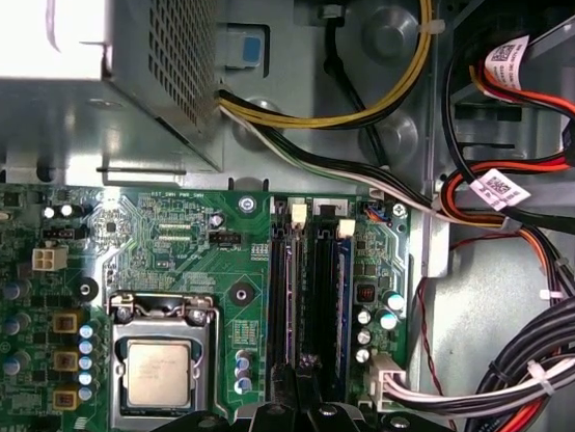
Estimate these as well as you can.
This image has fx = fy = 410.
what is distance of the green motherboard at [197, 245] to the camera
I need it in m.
The depth is 0.196 metres.
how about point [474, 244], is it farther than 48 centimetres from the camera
no
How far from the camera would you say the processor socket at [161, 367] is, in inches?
Around 7.5 inches.
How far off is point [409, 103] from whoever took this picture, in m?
0.210 metres from the camera.
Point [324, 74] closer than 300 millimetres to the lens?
yes
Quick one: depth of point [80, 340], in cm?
18.9 centimetres or so.
